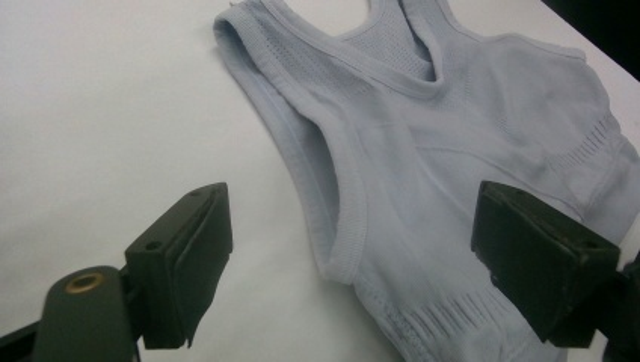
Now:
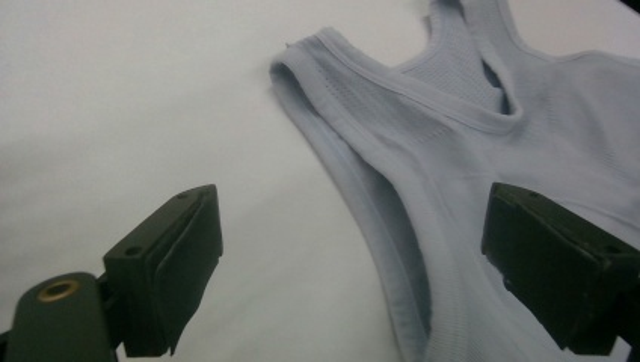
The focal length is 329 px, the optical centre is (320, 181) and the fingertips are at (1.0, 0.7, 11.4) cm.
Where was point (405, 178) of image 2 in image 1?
[332, 127]
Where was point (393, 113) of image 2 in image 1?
[326, 73]
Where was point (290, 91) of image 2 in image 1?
[232, 48]
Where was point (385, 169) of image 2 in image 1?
[317, 120]
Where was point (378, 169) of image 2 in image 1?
[310, 120]
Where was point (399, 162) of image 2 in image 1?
[328, 114]
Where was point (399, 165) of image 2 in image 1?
[328, 116]
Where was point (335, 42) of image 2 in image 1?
[276, 5]
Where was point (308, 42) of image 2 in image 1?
[251, 4]
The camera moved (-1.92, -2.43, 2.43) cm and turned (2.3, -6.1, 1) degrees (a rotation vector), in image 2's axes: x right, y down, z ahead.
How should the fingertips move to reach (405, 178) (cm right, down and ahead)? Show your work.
In image 1: (332, 127)
Lens distortion: small
Corrected for the turn = (332, 127) rotated by (-2.3, 6.1, -1) degrees = (366, 140)
Shift in x = 366 - 405 = -39 px
Pixels from centre = 366 - 320 = 46 px
Depth = (focal length * move right - pixels from centre * move ahead) / shift = (329 * (-1.92) - 46 * 2.43) / (-39) = (-631.68 - 111.78) / (-39) = -743.46 / (-39) = 19.1 cm
Right of the camera = (x - centre x) * depth / focal length = (405 - 320) * 19.1 / 329 = 4.9 cm
Down from the camera = (y - centre y) * depth / focal length = (178 - 181) * 19.1 / 329 = -0.2 cm
From the fingertips = (right, down, depth) - fingertips = (4.9, -0.2, 19.1) - (1.0, 0.7, 11.4) = (3.9, -0.9, 7.7) cm
If I closed now, would that point be between the fingertips? no
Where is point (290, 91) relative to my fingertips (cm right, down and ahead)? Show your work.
In image 1: (232, 48)
Lens distortion: small
Corrected for the turn = (232, 48) rotated by (-2.3, 6.1, -1) degrees = (268, 67)
Shift in y = 67 - 91 = -24 px
Pixels from centre = 67 - 181 = -114 px
Depth = (focal length * move down - pixels from centre * move ahead) / shift = (329 * (-2.43) - (-114) * 2.43) / (-24) = (-799.47 - (-277.02)) / (-24) = -522.45 / (-24) = 21.8 cm
Right of the camera = (x - centre x) * depth / focal length = (290 - 320) * 21.8 / 329 = -2.0 cm
Down from the camera = (y - centre y) * depth / focal length = (91 - 181) * 21.8 / 329 = -6.0 cm
From the fingertips = (right, down, depth) - fingertips = (-2.0, -6.0, 21.8) - (1.0, 0.7, 11.4) = (-3.0, -6.7, 10.4) cm
If I closed now, would that point be between the fingertips? no
